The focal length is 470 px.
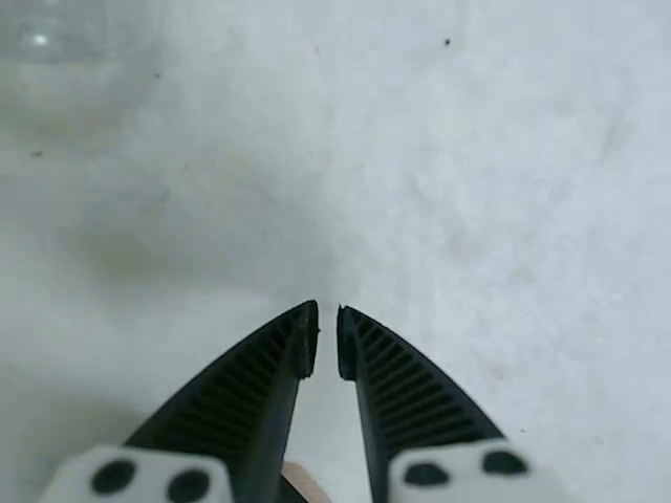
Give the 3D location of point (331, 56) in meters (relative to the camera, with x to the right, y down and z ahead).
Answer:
(-0.004, -0.047, 0.115)

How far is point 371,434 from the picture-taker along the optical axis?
8.7 cm

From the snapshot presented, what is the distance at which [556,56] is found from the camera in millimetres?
113

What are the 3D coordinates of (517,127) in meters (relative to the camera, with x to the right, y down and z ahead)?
(0.043, -0.032, 0.120)

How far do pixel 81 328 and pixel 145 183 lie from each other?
2.13 inches

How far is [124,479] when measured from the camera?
0.071 m

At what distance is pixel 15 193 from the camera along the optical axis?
131 mm

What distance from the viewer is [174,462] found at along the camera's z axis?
0.242 feet

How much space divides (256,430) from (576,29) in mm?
112

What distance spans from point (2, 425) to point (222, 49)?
0.152 m

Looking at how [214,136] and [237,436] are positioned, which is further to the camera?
[214,136]

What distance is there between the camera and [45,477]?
0.578ft

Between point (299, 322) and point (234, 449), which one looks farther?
point (299, 322)

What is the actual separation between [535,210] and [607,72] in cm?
3.7

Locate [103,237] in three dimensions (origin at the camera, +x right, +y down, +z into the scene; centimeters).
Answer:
(-6.9, -0.4, 13.5)

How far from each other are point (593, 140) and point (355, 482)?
0.447ft

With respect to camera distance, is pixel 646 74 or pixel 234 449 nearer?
pixel 234 449

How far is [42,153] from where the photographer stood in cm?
12.6

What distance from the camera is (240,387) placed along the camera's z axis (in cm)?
9.5

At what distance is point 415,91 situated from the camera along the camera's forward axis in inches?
4.61
